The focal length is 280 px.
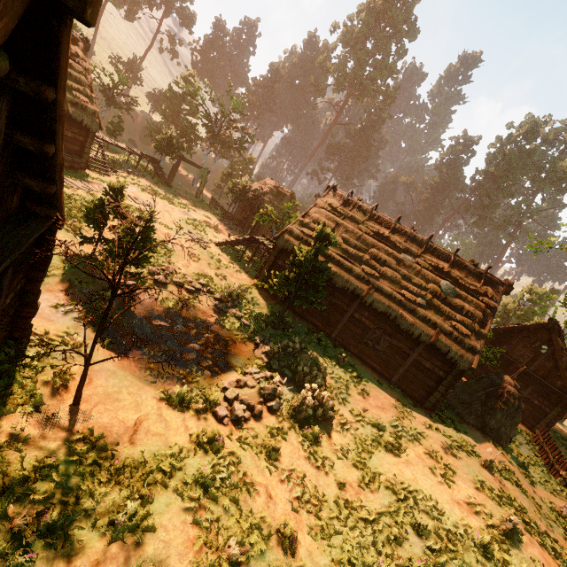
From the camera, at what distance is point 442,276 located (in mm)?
16500

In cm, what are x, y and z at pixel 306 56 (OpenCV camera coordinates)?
(525, -5280, 6588)

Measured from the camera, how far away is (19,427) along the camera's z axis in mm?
5969

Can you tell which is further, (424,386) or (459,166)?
(459,166)

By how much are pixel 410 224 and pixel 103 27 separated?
3497 inches

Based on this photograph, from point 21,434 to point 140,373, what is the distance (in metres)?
3.52

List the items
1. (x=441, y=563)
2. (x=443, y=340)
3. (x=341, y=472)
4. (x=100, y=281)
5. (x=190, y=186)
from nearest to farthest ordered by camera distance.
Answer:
(x=441, y=563), (x=341, y=472), (x=100, y=281), (x=443, y=340), (x=190, y=186)

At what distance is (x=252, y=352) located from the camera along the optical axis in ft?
45.4

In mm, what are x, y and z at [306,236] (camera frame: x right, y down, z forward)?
(1372, -2879, 17219)

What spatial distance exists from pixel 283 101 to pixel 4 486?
7845cm

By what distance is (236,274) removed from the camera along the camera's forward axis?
1864 cm

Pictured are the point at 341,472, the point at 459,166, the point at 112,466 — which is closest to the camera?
the point at 112,466

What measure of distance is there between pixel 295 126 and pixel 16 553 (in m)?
77.0

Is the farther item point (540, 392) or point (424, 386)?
point (540, 392)

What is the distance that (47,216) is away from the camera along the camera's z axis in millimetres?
6062

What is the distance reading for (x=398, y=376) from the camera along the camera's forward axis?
15477 millimetres

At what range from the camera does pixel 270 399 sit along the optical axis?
10.7 m

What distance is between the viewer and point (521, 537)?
814 centimetres

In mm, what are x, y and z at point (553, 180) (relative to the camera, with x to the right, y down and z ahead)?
(53079, -20308, 55781)

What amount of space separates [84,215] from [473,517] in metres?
17.0

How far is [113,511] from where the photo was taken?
5.37 m

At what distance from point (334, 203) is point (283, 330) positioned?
9.24m

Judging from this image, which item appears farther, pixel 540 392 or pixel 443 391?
pixel 540 392
